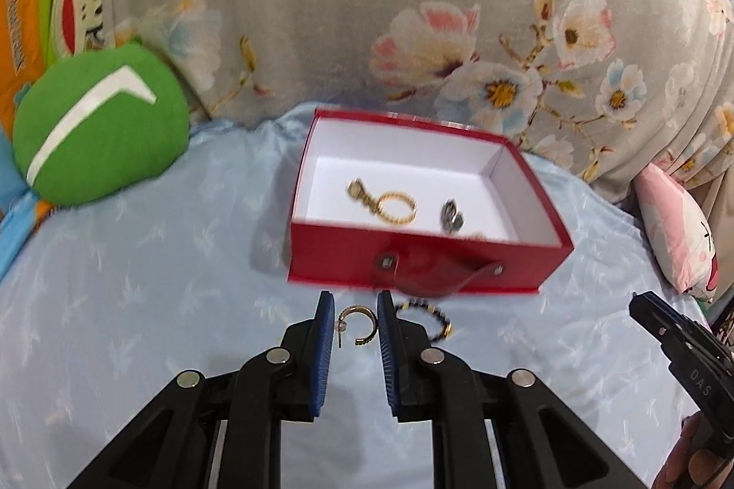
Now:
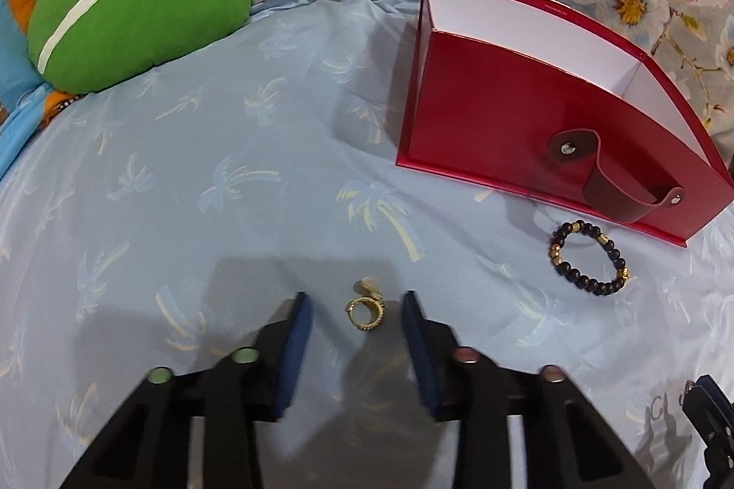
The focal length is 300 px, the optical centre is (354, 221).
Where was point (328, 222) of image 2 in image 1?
[250, 319]
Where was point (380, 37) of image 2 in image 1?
[283, 171]
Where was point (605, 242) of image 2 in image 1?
[433, 311]
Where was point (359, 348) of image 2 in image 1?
hidden
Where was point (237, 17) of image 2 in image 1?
[180, 146]
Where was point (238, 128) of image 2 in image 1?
[193, 260]
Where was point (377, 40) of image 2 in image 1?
[280, 175]
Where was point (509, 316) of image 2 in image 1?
[350, 361]
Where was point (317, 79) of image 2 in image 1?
[239, 218]
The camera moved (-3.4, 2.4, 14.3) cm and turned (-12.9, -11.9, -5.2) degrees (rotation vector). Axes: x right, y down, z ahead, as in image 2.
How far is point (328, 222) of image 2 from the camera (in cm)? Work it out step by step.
Same point in image 1: (250, 319)
Lens distortion: too large to triangulate
Depth ≈ 15.3 cm
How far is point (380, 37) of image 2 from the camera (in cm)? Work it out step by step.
Same point in image 1: (283, 171)
Lens distortion: too large to triangulate
Depth ≈ 28.2 cm
